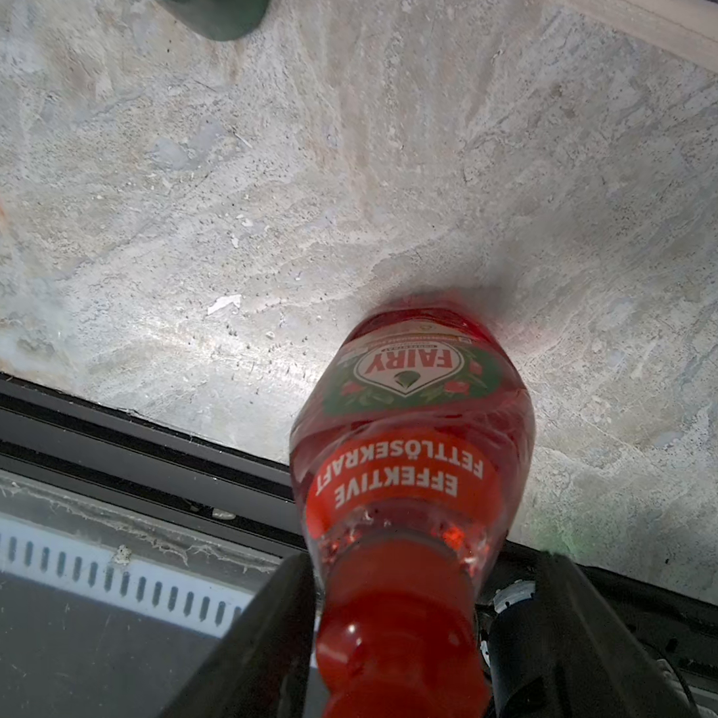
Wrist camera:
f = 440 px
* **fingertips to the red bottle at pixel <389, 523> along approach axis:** 1.3 cm
